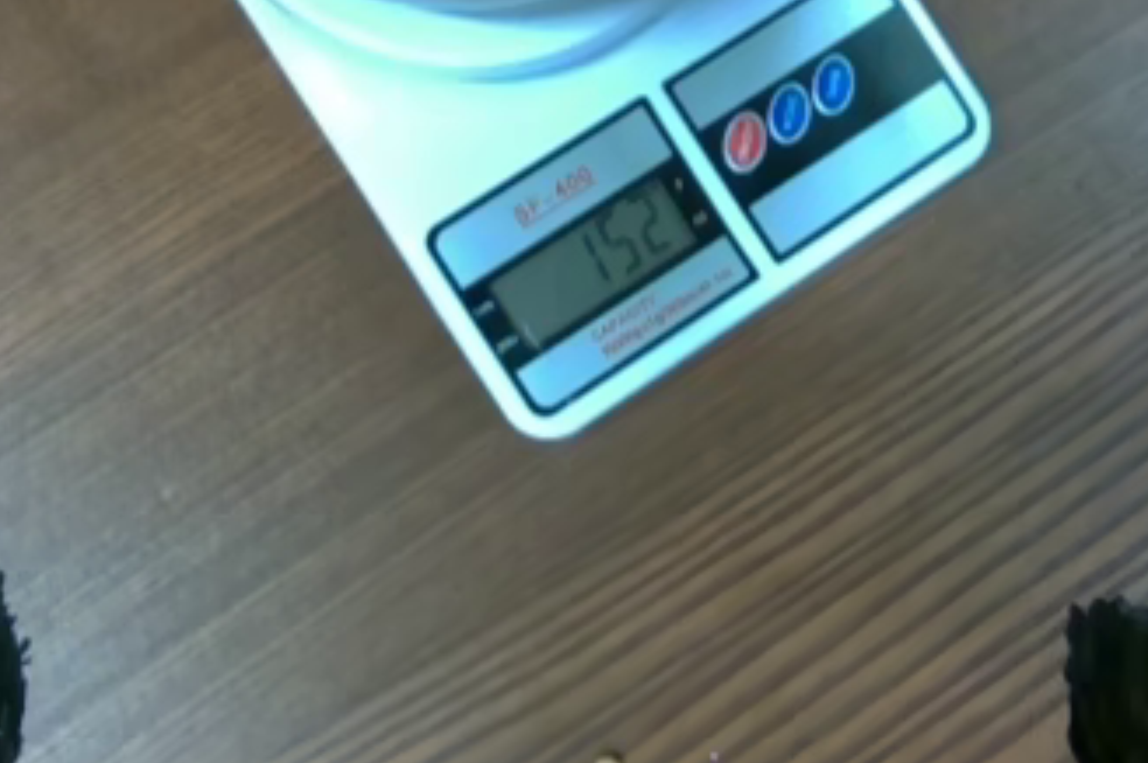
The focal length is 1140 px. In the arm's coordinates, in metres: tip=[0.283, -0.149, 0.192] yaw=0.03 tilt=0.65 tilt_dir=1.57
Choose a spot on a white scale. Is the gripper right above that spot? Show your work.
White scale: at (628, 155)
Going straight down, the gripper lands at: (550, 530)
Offset right in the image ≈ 0.019 m
Offset up in the image ≈ 0.094 m
Image right, in the arm's axes = (cos(yaw), sin(yaw)) = (cos(0.03), sin(0.03)) = (1.000, 0.030)
Image up, in the arm's axes = (-sin(yaw), cos(yaw)) = (-0.030, 1.000)
Move = offset right * image right + offset up * image up = 0.019 * (1.000, 0.030) + 0.094 * (-0.030, 1.000) = (0.016, 0.095) m
Goal = tip + move = (0.283, -0.149) + (0.016, 0.095) = (0.299, -0.054) m
Length of the move = sqrt(0.016^2 + 0.095^2) = 0.096 m
Lined up (within 0.02 m)? 0.096 >= 0.02, so no
